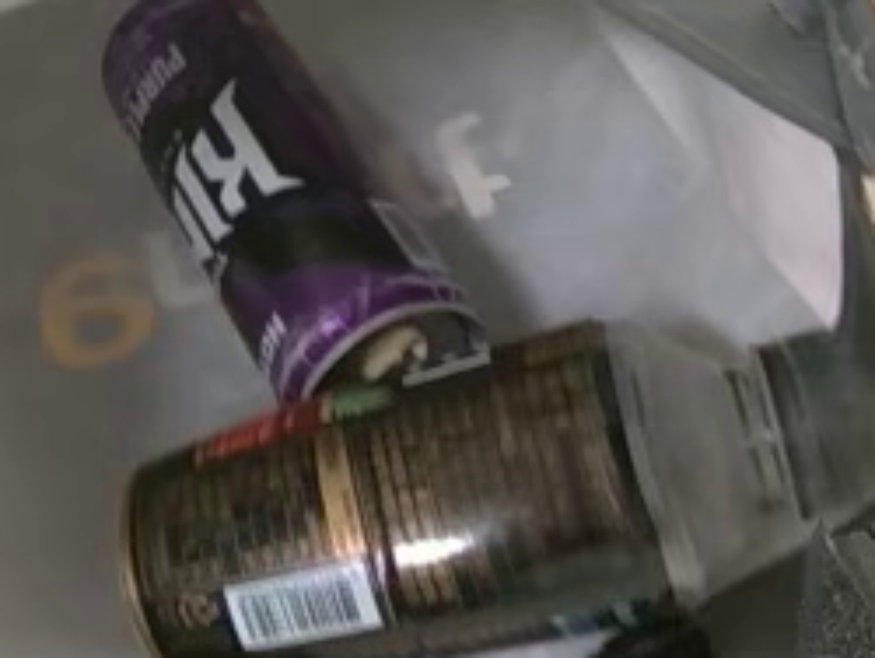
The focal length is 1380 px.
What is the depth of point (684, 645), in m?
0.324
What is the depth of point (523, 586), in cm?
28.3
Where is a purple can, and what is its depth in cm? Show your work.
Pixel: (334, 288)
Edge pixels: (198, 255), (355, 150)
Size in the image = √((355 - 198)² + (255 - 150)²) = 189 px
True size ≈ 5.0 cm
Depth = focal length × true size / size in the image = 1380 × 5.0 / 189 = 36.5 cm
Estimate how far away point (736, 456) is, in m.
0.296
